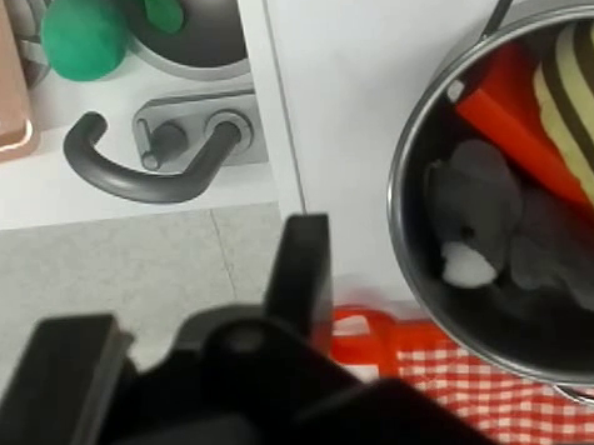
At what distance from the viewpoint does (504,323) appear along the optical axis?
29.3 centimetres

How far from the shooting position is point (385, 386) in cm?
9.8

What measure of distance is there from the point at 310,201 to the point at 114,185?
276 millimetres

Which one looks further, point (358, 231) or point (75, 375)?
point (358, 231)

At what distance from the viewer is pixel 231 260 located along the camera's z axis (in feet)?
4.212

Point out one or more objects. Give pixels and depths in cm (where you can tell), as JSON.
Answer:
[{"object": "steel pot", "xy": [583, 343], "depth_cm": 28.8}, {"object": "faucet", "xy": [158, 179], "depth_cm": 59.6}, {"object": "grey plush toy", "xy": [483, 211], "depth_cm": 28.8}, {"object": "red checkered pot holder", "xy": [495, 379]}, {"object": "sink", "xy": [170, 55], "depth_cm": 71.1}]

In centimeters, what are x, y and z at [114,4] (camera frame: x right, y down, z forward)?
(-13.3, -16.2, 69.0)

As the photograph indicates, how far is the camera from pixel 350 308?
349mm

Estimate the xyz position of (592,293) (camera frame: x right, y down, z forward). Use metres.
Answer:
(0.093, 0.023, 0.283)

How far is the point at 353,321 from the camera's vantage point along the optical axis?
1.134 feet

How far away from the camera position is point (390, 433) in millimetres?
91

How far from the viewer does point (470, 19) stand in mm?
299

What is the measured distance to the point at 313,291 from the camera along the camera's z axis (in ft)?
0.432

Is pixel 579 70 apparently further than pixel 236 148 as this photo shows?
No

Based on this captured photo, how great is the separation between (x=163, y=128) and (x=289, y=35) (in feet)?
1.384

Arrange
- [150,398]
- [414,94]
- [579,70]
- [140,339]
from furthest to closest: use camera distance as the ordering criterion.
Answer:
1. [140,339]
2. [414,94]
3. [579,70]
4. [150,398]

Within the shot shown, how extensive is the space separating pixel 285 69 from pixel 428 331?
109 mm

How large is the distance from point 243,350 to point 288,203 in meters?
0.224
